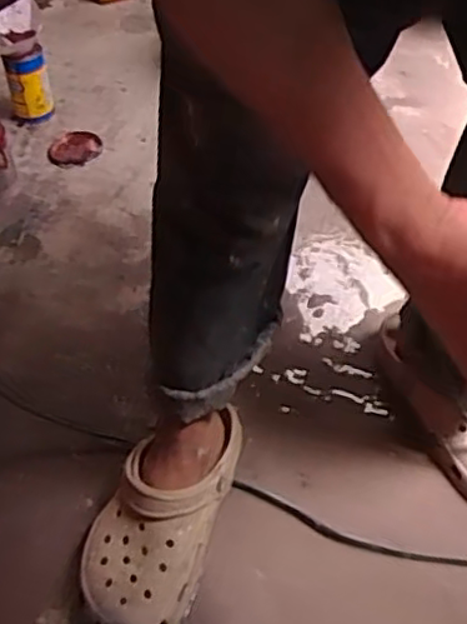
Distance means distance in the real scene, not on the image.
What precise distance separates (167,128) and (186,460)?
353 mm

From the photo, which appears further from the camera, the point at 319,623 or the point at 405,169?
the point at 319,623

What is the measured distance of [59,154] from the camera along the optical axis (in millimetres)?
1284

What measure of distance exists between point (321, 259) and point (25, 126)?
616 mm

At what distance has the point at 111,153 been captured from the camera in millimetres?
1281

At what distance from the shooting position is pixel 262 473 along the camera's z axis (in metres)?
0.880

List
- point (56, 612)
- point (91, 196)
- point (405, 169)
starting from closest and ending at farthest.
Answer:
point (405, 169), point (56, 612), point (91, 196)

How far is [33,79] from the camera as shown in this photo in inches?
51.34

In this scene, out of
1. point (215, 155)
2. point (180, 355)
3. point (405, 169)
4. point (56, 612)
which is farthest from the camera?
point (56, 612)

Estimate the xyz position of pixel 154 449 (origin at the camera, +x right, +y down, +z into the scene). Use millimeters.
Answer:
(-83, 140, 826)

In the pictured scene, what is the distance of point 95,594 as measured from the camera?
76.9 centimetres

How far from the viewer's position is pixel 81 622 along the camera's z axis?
770 millimetres

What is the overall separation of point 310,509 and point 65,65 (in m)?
1.002

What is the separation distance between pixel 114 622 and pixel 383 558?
28.9cm

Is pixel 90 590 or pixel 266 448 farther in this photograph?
pixel 266 448

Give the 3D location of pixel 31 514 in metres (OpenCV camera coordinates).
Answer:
(-0.220, 0.216, 0.877)

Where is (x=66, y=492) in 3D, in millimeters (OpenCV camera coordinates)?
(-185, 196, 888)

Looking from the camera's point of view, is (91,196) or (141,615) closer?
(141,615)

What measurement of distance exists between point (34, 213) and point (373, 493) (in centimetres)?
66.4

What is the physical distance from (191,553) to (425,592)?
24.6cm

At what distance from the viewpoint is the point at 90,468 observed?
903mm

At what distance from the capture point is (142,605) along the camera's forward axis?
2.485ft

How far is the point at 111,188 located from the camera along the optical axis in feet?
3.997
